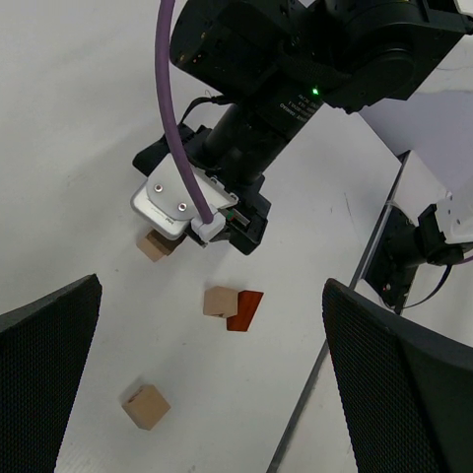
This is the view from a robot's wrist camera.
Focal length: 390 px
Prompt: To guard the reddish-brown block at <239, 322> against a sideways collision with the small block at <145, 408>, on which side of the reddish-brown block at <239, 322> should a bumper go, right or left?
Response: Left

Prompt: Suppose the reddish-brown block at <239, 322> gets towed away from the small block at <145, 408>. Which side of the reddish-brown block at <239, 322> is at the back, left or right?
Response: Left

